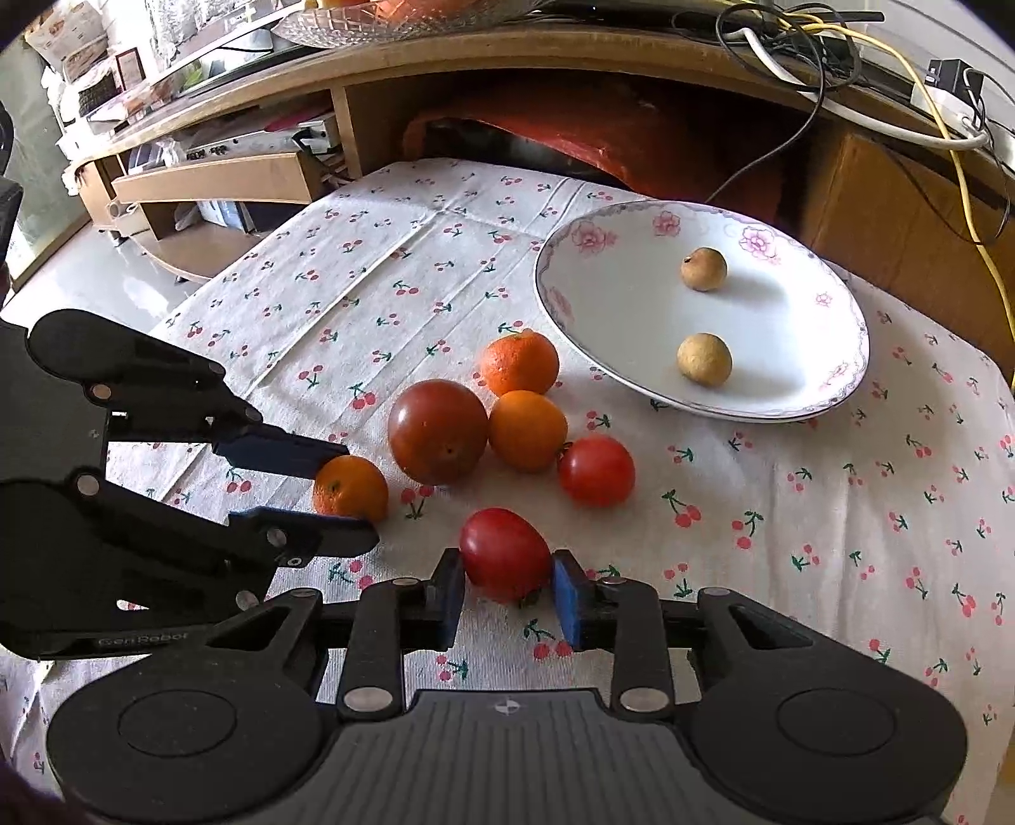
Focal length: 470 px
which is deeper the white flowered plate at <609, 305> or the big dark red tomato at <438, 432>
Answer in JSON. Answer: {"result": "white flowered plate"}
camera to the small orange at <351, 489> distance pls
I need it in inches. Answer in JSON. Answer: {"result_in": 6.6}
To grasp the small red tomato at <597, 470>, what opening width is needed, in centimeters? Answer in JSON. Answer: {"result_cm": 3.0}
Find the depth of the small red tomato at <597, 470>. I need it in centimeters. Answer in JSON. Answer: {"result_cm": 17.1}
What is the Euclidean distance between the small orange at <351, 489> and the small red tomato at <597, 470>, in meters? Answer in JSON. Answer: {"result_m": 0.092}
